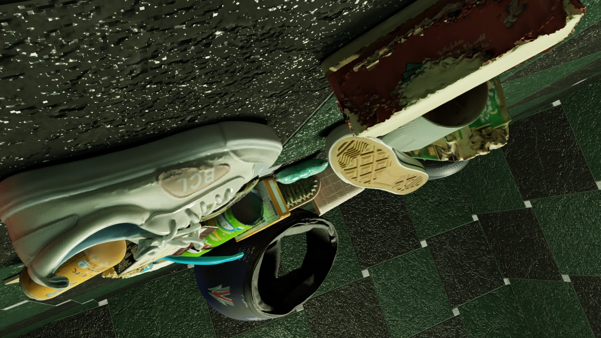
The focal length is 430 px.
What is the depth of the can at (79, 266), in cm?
54.3
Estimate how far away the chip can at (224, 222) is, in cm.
78.9
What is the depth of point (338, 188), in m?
0.874
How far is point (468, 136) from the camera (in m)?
0.546
